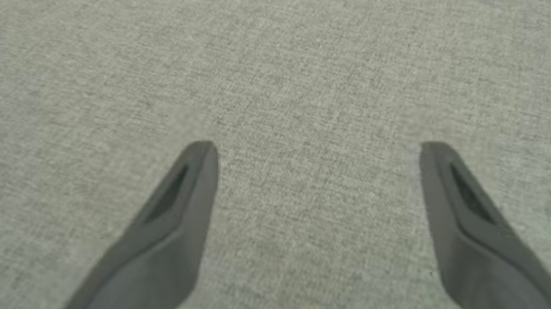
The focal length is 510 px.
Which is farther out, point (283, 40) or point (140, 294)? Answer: Out of point (283, 40) and point (140, 294), the one further from the camera is point (283, 40).
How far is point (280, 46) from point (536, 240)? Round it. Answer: From point (280, 46) to point (536, 240) it is 11 cm.
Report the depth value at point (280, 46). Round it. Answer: The z-distance from the camera to point (280, 46) is 18 cm.
